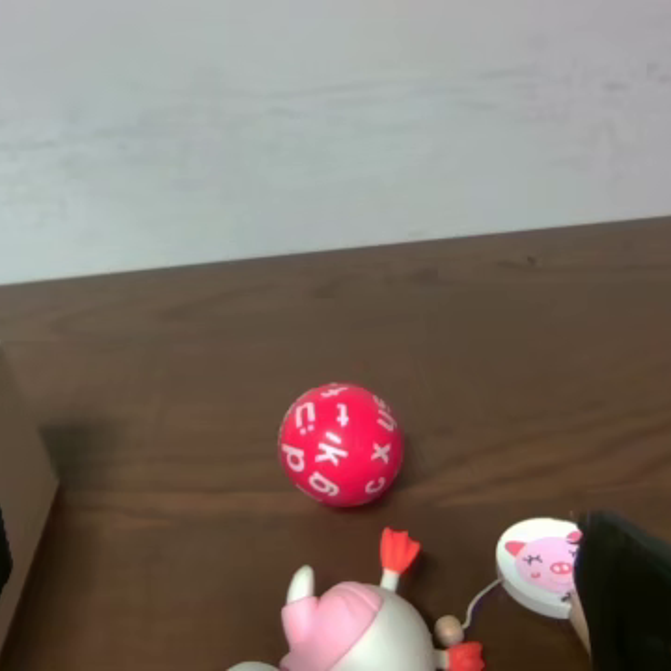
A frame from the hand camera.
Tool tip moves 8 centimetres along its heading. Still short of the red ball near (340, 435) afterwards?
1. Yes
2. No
1
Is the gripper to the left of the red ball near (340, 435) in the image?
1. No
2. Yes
2
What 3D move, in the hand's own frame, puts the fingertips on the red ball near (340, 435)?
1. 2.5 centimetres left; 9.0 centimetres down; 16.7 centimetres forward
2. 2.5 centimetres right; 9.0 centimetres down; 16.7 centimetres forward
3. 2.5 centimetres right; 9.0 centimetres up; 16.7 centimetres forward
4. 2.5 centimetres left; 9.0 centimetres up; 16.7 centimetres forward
2
